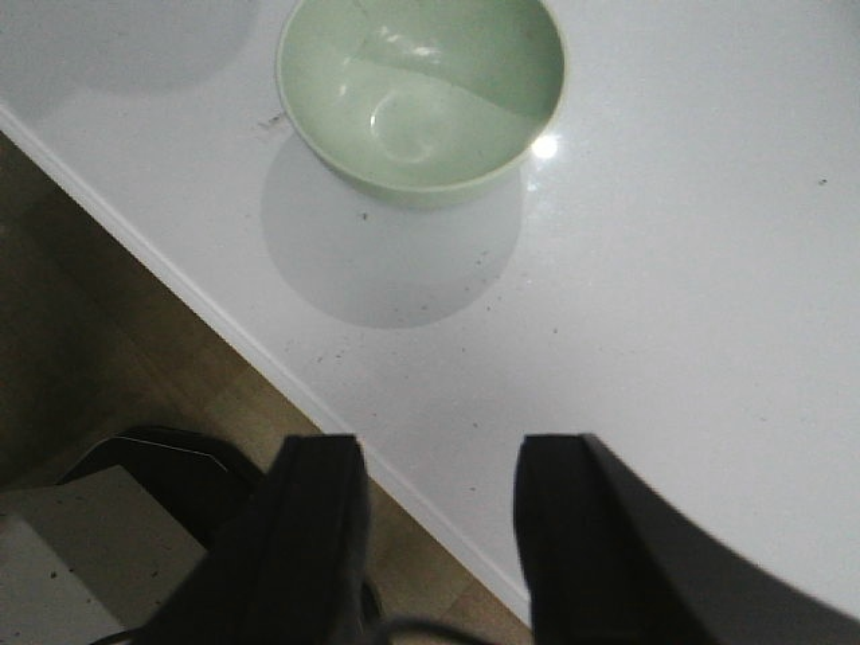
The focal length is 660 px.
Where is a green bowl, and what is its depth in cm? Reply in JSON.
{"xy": [422, 100], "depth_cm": 35.3}
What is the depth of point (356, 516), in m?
0.101
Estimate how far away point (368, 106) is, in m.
0.348
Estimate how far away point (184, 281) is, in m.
0.336
